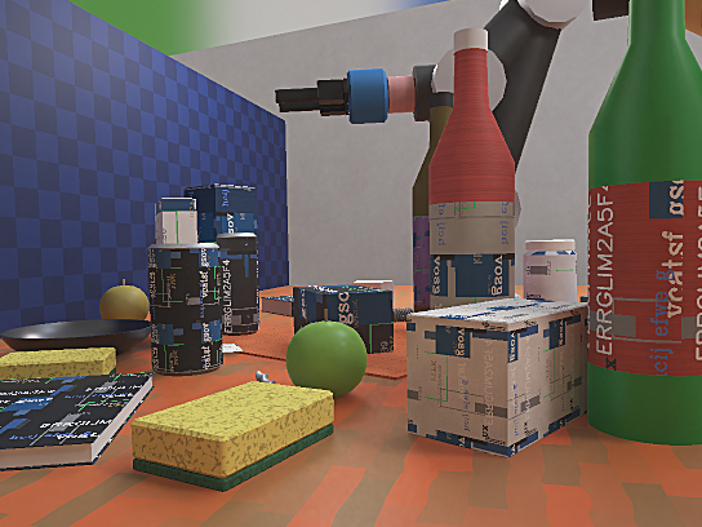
### Between the can at 239,283 and the box at 349,310, how far is it?
8.3 inches.

### Which is farther from the spot the photo was taken from, the book at 41,421 or the box at 349,310?
The box.

### Please report the distance between the lens and point 466,381.
12.9 inches.

### Report the depth value at the can at 239,283.
30.0 inches.

### Is point 146,189 or point 665,443 the nearer one?
Point 665,443.

### What depth does the camera see point 230,243 at?
29.9 inches.

### i need the depth for point 260,380
19.4 inches.

